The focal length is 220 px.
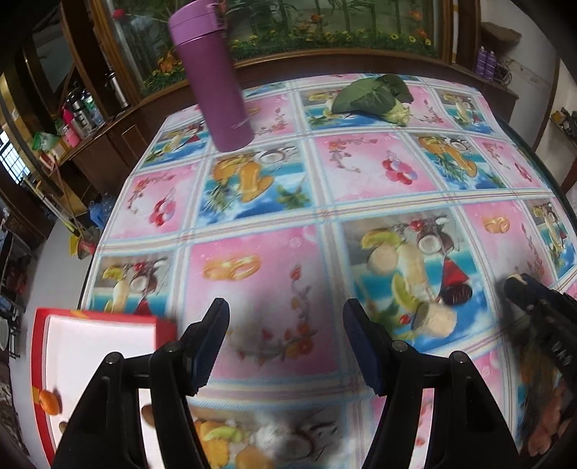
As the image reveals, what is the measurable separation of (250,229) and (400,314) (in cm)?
15.3

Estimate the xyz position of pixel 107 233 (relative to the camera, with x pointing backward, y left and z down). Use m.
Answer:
(-0.239, 0.251, -0.014)

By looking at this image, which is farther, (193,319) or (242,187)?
(242,187)

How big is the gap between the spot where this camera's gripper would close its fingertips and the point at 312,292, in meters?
0.05

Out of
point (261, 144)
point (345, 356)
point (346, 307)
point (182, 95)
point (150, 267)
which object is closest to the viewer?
point (346, 307)

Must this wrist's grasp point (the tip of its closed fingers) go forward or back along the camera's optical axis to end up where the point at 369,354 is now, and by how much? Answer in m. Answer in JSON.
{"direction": "back", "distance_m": 0.054}

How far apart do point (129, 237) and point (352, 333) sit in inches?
10.85

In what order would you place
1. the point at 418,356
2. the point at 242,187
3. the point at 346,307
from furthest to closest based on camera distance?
the point at 242,187 > the point at 346,307 > the point at 418,356

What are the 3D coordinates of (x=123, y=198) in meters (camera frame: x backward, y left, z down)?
(-0.274, 0.254, -0.070)

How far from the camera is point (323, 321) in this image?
158mm

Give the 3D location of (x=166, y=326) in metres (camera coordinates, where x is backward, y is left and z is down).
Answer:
(-0.151, 0.096, 0.066)

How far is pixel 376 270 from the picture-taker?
0.17m

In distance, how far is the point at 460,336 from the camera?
12.6 cm

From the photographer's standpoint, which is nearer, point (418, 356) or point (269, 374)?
point (418, 356)

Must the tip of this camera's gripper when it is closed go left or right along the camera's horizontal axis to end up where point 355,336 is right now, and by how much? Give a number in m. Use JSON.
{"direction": "right", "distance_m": 0.032}

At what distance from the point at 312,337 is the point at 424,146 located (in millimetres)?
289

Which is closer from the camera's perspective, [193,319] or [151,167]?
[193,319]

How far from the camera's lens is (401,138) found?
0.26 meters

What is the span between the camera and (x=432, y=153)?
0.24 meters

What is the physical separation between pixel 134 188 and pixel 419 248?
387 millimetres

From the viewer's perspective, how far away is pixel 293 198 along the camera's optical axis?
0.740 ft

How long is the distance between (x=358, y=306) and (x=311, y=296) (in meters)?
0.07

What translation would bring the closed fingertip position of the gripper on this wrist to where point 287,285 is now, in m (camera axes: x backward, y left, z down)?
(-0.047, -0.001, -0.001)

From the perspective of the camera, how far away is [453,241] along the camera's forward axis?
6.64 inches

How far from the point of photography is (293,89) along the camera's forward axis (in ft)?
1.14

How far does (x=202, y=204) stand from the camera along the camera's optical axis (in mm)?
245

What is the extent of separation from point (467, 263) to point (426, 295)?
5.9 centimetres
